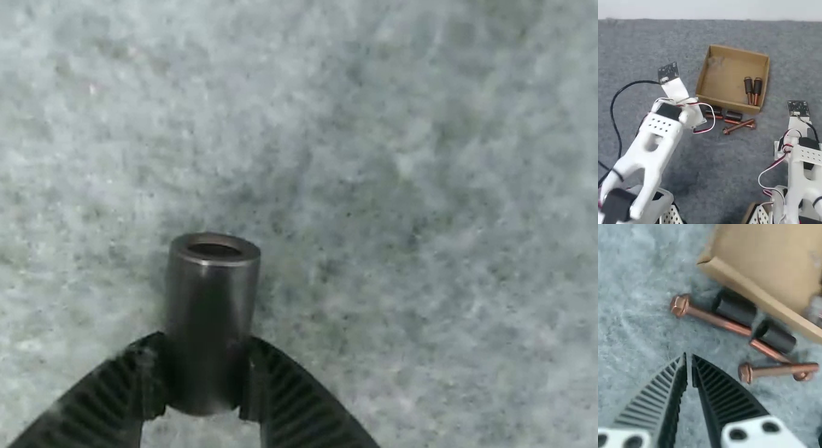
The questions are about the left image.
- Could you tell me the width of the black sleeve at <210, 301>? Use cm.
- 1.8 centimeters
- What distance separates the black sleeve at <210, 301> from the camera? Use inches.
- 4.2 inches
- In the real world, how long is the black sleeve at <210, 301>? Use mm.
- 39 millimeters
